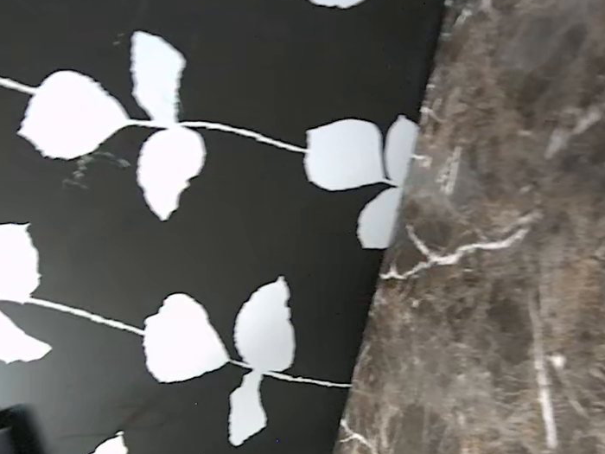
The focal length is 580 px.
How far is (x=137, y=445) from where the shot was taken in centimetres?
67.1

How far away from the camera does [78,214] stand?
649 millimetres

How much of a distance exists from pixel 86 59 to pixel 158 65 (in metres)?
0.072

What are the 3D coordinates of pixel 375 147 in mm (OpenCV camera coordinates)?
(82, -77, 685)

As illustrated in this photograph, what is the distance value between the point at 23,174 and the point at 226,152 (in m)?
0.214

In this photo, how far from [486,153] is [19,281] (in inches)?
19.70

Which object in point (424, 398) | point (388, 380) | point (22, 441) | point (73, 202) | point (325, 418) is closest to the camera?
point (22, 441)

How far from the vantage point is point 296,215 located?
0.679m

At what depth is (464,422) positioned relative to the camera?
1.207 ft

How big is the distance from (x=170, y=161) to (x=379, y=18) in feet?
0.873

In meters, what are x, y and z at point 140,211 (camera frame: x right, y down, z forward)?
(-0.178, -0.011, 0.658)

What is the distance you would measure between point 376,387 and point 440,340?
5.48 inches

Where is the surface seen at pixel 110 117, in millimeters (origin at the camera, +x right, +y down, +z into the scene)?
(-203, -101, 649)

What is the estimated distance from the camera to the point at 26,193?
0.642 m

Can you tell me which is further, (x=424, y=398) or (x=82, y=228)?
(x=82, y=228)

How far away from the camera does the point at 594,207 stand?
30.2 cm

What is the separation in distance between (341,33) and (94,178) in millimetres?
302

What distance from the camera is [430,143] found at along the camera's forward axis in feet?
1.896

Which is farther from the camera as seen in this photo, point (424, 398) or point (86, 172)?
point (86, 172)

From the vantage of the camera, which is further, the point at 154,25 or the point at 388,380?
the point at 154,25

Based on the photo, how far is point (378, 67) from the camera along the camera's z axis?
680mm

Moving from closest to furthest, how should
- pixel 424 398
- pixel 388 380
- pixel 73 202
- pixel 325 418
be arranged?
pixel 424 398
pixel 388 380
pixel 73 202
pixel 325 418

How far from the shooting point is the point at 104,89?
64.6cm
